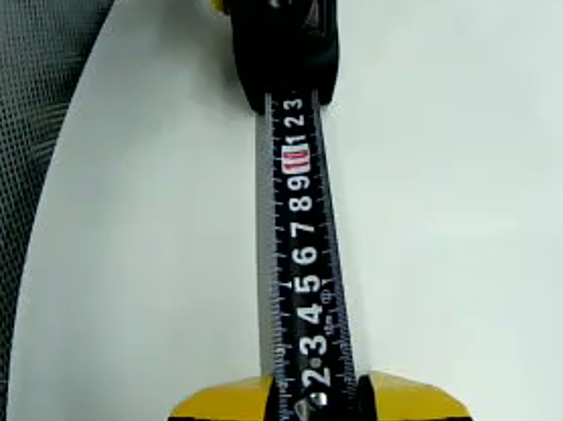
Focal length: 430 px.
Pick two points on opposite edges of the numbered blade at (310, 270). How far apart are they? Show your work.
Actual size ≈ 2.2 cm
Opposite edges: (271, 274), (338, 268)
Apparent size = sqrt((338 - 271)^2 + (274 - 268)^2) = 67 px
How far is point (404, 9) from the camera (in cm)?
23.9
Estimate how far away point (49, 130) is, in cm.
21.7
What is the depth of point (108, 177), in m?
0.175
